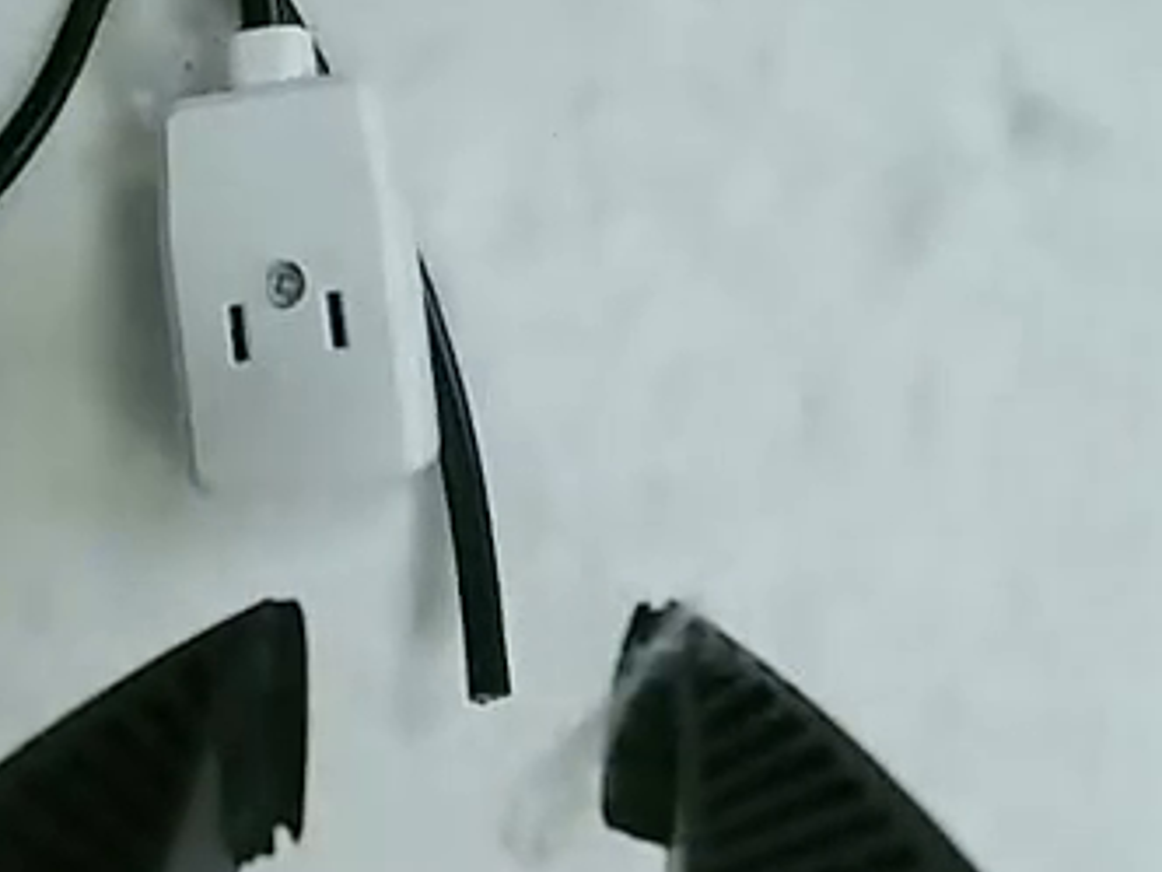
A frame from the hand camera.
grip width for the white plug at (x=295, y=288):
0.029m.
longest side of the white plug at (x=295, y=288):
0.054m.
